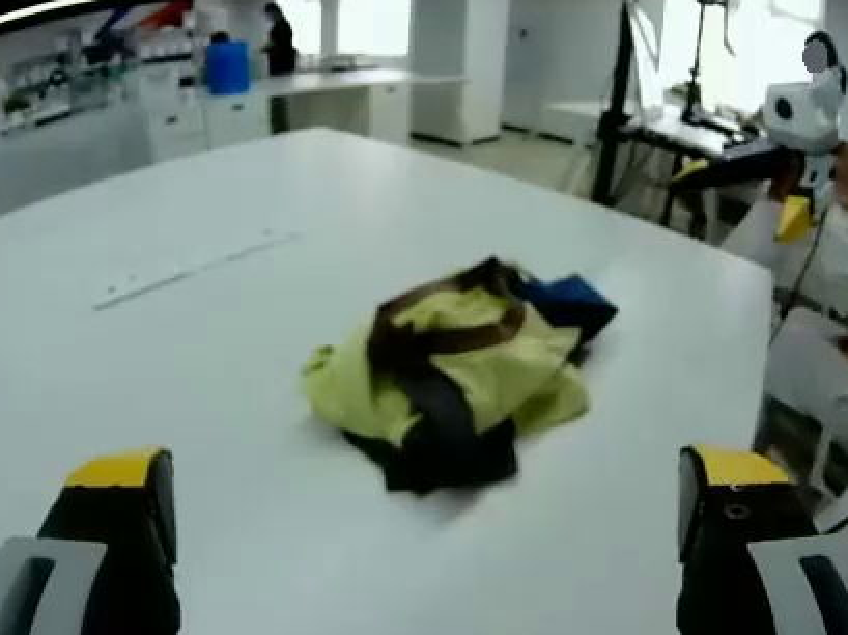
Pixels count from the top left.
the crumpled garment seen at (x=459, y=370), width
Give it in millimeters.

132 mm

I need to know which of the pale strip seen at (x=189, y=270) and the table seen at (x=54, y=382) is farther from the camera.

The pale strip

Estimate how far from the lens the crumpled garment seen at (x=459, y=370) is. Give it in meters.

0.287 m

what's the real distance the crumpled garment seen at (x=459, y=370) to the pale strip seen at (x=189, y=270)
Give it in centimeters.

36.1 cm

